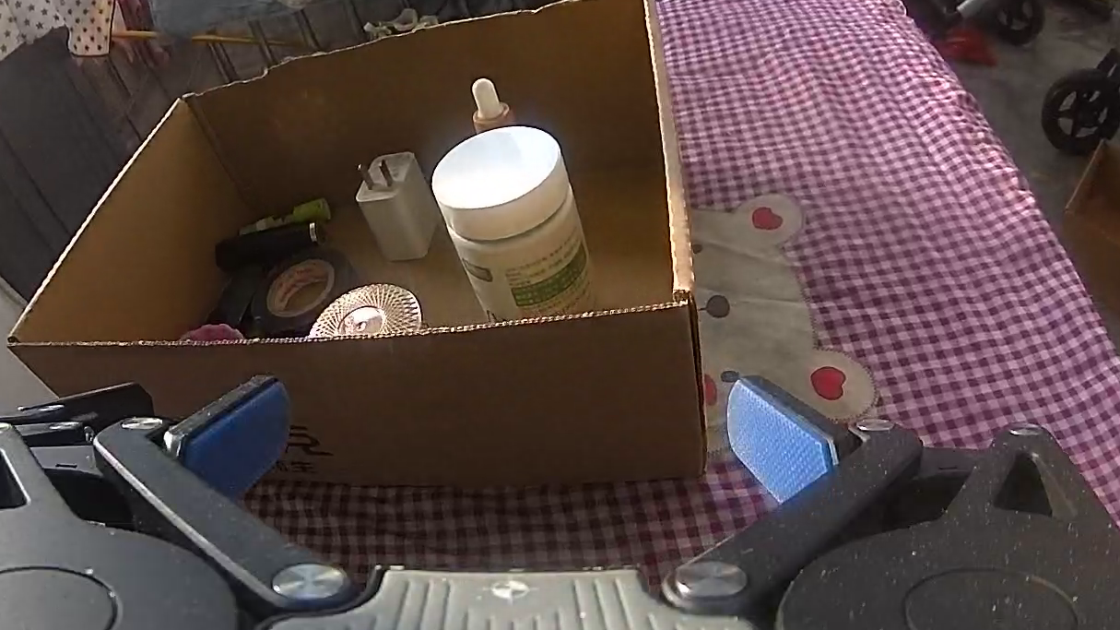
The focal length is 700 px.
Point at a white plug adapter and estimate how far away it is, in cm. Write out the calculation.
Pixel: (394, 205)
Edge pixels: (380, 157), (413, 260)
Size in the image = sqrt((413 - 380)**2 + (260 - 157)**2) = 108 px
Real size ~ 6.2 cm
Depth = focal length * real size / size in the image = 700 * 6.2 / 108 = 40.2 cm
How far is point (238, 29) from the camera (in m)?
1.718
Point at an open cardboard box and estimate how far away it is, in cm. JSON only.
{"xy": [499, 401], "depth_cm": 22.3}
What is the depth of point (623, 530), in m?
0.242
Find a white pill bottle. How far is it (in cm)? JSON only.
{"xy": [517, 217], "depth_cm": 24.6}
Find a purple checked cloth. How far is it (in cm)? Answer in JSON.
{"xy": [932, 217], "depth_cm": 31.1}
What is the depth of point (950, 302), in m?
0.273
